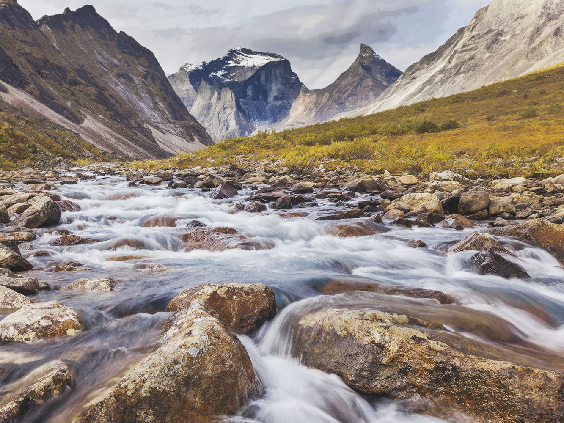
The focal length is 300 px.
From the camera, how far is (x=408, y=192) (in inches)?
500

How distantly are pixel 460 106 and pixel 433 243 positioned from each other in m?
38.4

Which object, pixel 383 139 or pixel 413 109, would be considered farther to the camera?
pixel 413 109

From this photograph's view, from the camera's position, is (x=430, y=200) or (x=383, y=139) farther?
(x=383, y=139)

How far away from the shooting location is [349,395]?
2.78m

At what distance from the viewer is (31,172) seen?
23.1 m

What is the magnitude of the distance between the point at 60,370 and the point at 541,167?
63.8 feet

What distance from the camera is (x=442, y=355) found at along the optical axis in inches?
99.2

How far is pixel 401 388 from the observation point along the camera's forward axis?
2.58 m

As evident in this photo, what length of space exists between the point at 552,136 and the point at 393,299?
21497 mm

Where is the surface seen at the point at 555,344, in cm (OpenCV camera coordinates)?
(321, 156, 361)

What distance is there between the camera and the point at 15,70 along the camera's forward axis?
70463 mm

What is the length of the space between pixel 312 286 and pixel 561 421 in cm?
328

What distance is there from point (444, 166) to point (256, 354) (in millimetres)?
16908

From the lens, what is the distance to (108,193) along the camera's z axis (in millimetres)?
14113

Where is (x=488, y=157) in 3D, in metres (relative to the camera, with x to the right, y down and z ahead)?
(11.46, -2.98, 16.99)

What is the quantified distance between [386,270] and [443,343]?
383 cm

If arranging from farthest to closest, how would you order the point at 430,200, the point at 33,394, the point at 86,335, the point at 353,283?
the point at 430,200 > the point at 353,283 > the point at 86,335 > the point at 33,394

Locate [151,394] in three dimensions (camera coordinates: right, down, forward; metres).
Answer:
(-0.95, 1.32, 2.11)

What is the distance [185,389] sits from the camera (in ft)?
7.28

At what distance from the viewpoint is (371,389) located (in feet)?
8.94

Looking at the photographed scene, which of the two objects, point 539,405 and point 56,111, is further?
point 56,111

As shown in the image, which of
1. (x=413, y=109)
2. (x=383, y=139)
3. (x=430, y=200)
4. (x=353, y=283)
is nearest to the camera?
(x=353, y=283)
